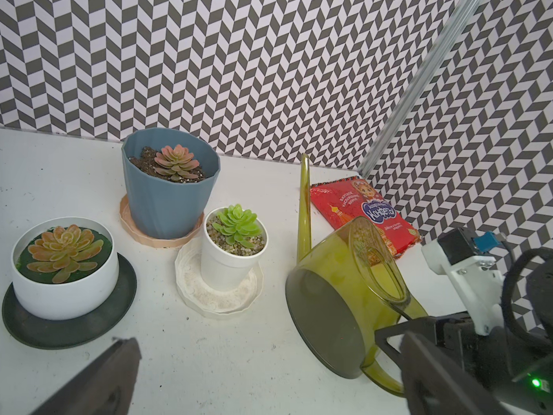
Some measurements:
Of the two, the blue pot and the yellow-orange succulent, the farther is the blue pot.
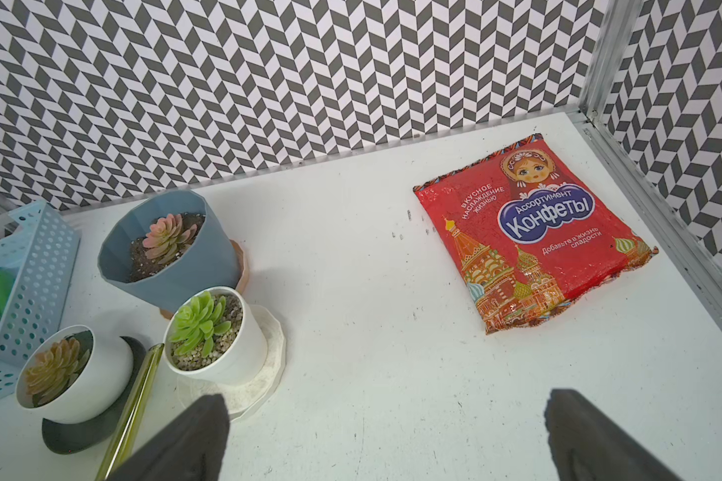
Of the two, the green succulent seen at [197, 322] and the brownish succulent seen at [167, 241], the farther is the brownish succulent.
